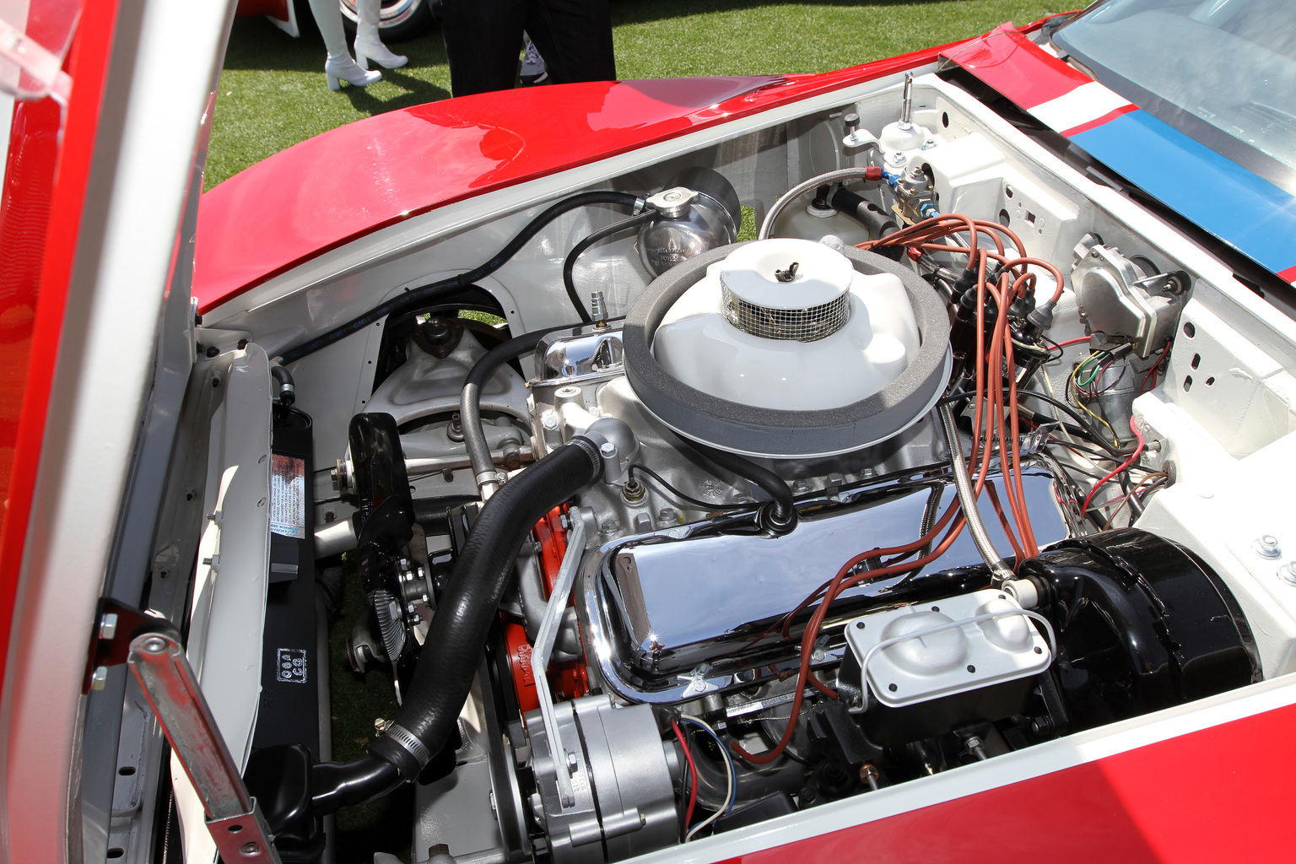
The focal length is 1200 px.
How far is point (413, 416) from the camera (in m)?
1.969
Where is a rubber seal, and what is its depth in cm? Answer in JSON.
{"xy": [785, 423], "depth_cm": 136.8}
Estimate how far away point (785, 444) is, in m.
1.378
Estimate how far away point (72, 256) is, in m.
0.920
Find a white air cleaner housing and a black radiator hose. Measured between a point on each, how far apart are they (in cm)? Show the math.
White air cleaner housing: at (788, 348), depth ≈ 143.4 cm
Black radiator hose: at (459, 631), depth ≈ 129.9 cm
Offset in the image plane ≈ 48.7 cm
Depth offset = 143.4 − 129.9 = 13.5 cm
Distance = √(offset in the image plane² + depth offset²) = √(48.7² + 13.5²) = 50.5 cm
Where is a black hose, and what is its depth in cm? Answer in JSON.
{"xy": [461, 278], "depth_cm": 187.5}
